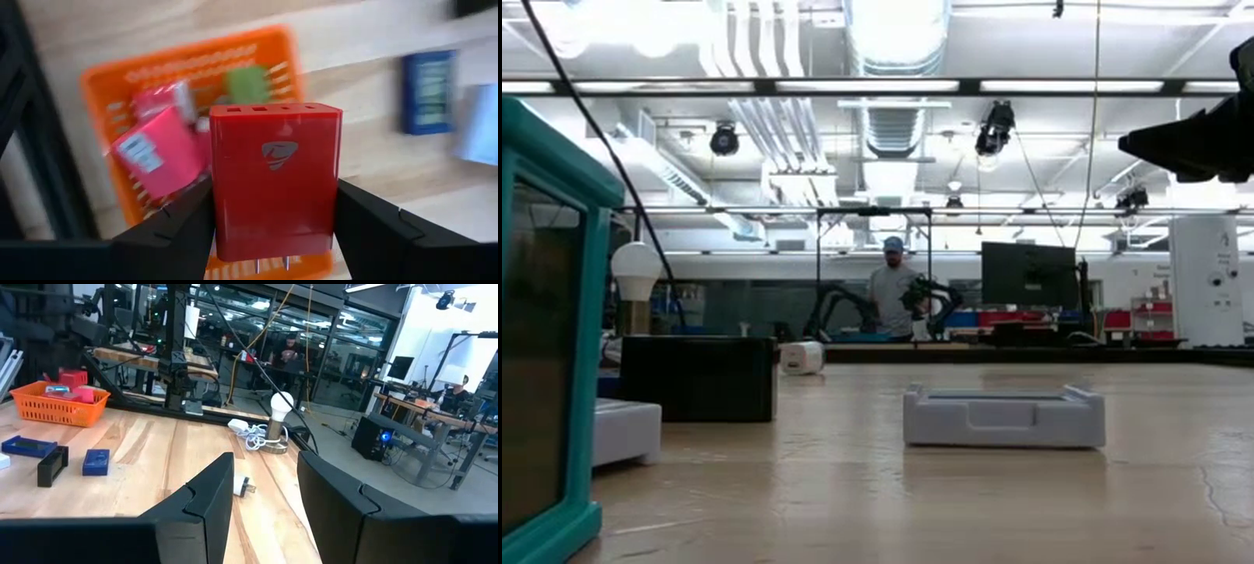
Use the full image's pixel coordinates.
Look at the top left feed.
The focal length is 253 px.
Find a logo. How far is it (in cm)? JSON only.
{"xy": [278, 151], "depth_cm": 8.4}
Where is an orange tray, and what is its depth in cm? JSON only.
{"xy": [109, 86], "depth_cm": 13.6}
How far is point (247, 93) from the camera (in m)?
0.158
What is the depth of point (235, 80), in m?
0.157
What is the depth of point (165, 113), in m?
0.135
